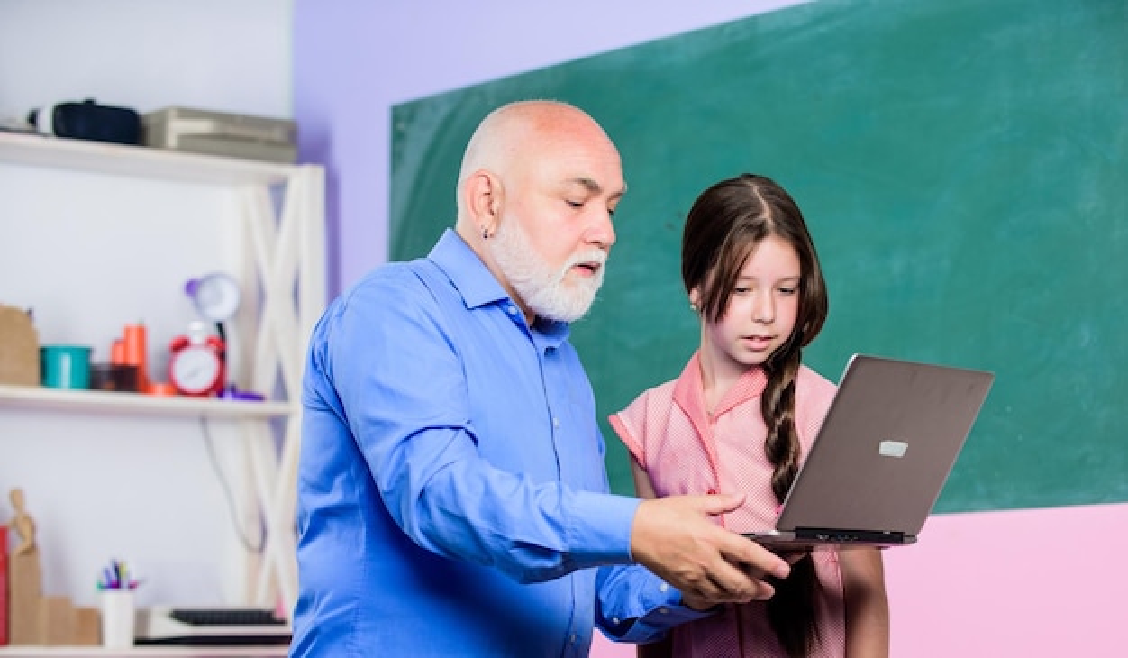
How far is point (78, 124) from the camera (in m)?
4.457
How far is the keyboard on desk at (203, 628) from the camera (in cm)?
441.0
